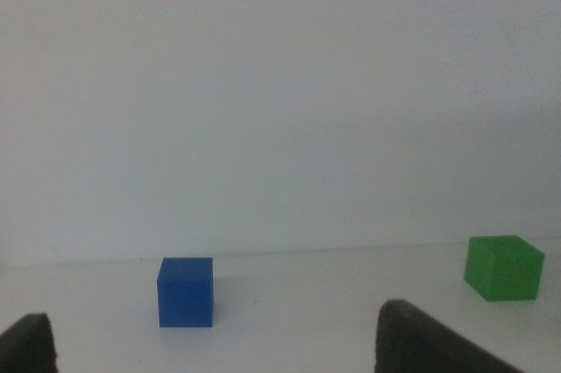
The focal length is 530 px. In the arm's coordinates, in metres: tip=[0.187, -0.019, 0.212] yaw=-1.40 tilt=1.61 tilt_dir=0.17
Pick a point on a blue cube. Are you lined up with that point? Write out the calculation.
Blue cube: at (185, 274)
Going straight down, the gripper lands: below the picture
Gap right in the picture ~ -0.023 m
Gap up in the picture ~ 0.360 m
Picture right, in the arm's axes = (cos(yaw), sin(yaw)) = (cos(-1.40), sin(-1.40)) = (0.170, -0.985)
Picture up, in the arm's axes = (-sin(yaw), cos(yaw)) = (0.985, 0.170)
Move = gap right * picture right + gap up * picture up = -0.023 * (0.170, -0.985) + 0.360 * (0.985, 0.170) = (0.351, 0.084) m
New position = tip + move = (0.187, -0.019) + (0.351, 0.084) = (0.538, 0.065) m
Distance to move = sqrt(0.351**2 + 0.084**2) = 0.361 m
Lined up (within 0.02 m)? 0.361 >= 0.02, so no
